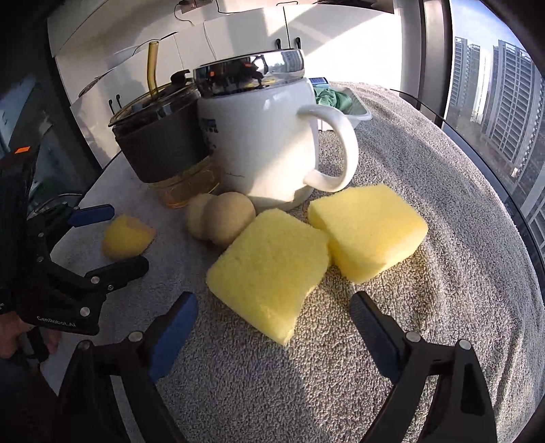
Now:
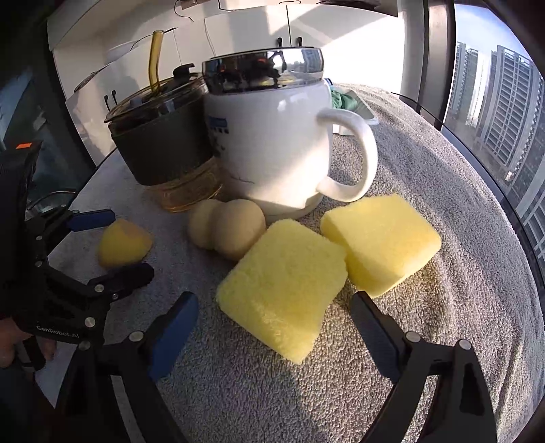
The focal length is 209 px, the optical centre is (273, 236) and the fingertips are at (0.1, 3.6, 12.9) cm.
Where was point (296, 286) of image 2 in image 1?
[280, 271]
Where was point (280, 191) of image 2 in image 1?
[268, 183]
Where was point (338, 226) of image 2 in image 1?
[322, 214]
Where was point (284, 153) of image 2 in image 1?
[269, 148]
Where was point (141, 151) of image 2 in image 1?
[142, 152]
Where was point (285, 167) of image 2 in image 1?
[271, 161]
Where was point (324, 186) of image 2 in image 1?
[311, 179]
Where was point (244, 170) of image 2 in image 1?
[235, 165]
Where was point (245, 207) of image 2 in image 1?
[235, 199]
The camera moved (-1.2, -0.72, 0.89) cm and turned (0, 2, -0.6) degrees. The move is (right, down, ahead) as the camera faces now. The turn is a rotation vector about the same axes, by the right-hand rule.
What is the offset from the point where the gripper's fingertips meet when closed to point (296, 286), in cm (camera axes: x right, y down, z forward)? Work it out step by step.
Match in image 1: (280, 271)
Lens distortion: small
With the camera's turn undone = (280, 271) rotated by (0, -2, 0.6) degrees = (272, 271)
Disparity in x = 272 - 296 = -24 px
Pixels from centre = 272 - 273 = -1 px
Depth = (focal length · move right - pixels from centre · move ahead) / disparity = (209 · (-1.2) - (-1) · 0.89) / (-24) = (-250.8 - (-0.89)) / (-24) = -249.91 / (-24) = 10.4 cm
Right of the camera = (x - centre x) · depth / focal length = (296 - 273) · 10.4 / 209 = 1.1 cm
Down from the camera = (y - centre y) · depth / focal length = (286 - 236) · 10.4 / 209 = 2.5 cm
From the fingertips = (right, down, depth) - fingertips = (1.1, 2.5, 10.4) - (0.1, 3.6, 12.9) = (1.0, -1.1, -2.5) cm
Would closing now pinch that exact spot? maybe
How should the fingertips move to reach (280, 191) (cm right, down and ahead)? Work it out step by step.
Match in image 1: (268, 183)
Lens distortion: small
With the camera's turn undone = (268, 183) rotated by (0, -2, 0.6) degrees = (261, 183)
Disparity in x = 261 - 280 = -19 px
Pixels from centre = 261 - 273 = -12 px
Depth = (focal length · move right - pixels from centre · move ahead) / disparity = (209 · (-1.2) - (-12) · 0.89) / (-19) = (-250.8 - (-10.68)) / (-19) = -240.12 / (-19) = 12.6 cm
Right of the camera = (x - centre x) · depth / focal length = (280 - 273) · 12.6 / 209 = 0.4 cm
Down from the camera = (y - centre y) · depth / focal length = (191 - 236) · 12.6 / 209 = -2.7 cm
From the fingertips = (right, down, depth) - fingertips = (0.4, -2.7, 12.6) - (0.1, 3.6, 12.9) = (0.3, -6.3, -0.3) cm
Would closing now pinch that exact spot? no
